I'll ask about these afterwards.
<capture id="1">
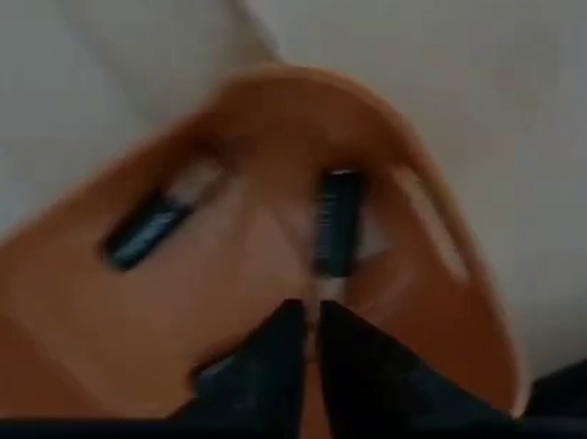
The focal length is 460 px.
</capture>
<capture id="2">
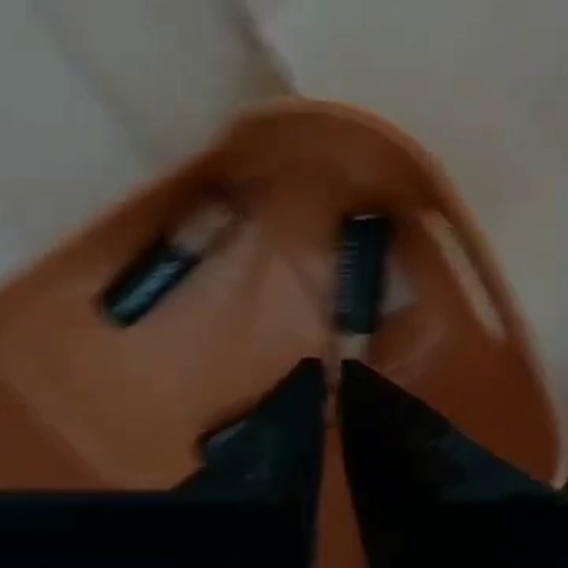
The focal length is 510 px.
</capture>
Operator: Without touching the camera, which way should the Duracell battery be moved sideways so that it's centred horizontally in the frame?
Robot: Right.
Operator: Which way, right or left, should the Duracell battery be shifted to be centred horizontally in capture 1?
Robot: Right.
